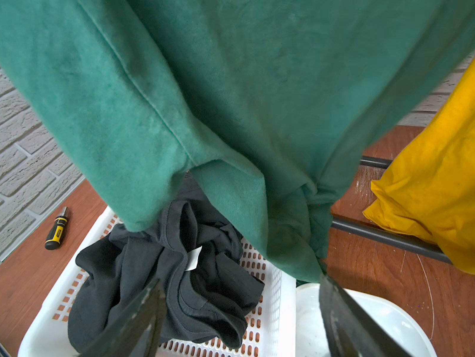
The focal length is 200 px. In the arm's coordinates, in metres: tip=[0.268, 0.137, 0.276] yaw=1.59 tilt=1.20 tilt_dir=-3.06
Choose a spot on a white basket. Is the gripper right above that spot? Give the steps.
White basket: pixel (276, 336)
Spot straight below the gripper: (273, 337)
Offset right in the picture ~ 0.004 m
Offset up in the picture ~ 0.001 m
Picture right, in the arm's axes = (cos(yaw), sin(yaw)) = (cos(1.59), sin(1.59)) = (-0.019, 1.000)
Picture up, in the arm's axes = (-sin(yaw), cos(yaw)) = (-1.000, -0.019)
Move = offset right * picture right + offset up * picture up = 0.004 * (-0.019, 1.000) + 0.001 * (-1.000, -0.019) = (-0.001, 0.004) m
Target = tip + move = (0.268, 0.137) + (-0.001, 0.004) = (0.267, 0.141) m
Distance to move = sqrt((-0.001)**2 + 0.004**2) = 0.004 m
Lined up (within 0.02 m)? 0.004 < 0.02, so yes
